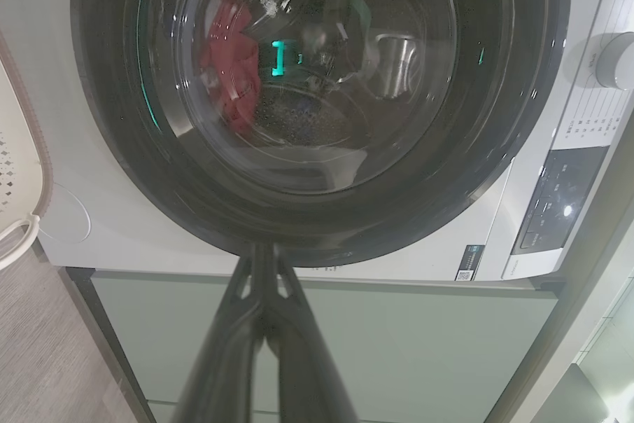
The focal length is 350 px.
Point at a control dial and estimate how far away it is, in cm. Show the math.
Position in the image: (623, 59)
Edges: (622, 89), (632, 32)
Size in the image = sqrt((632 - 622)^2 + (89 - 32)^2) = 58 px
Physical size ≈ 5.8 cm
Distance = focal length * physical size / size in the image = 350 * 5.8 / 58 = 35.0 cm
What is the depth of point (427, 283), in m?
0.56
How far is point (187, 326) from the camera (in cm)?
68.9
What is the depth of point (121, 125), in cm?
41.4
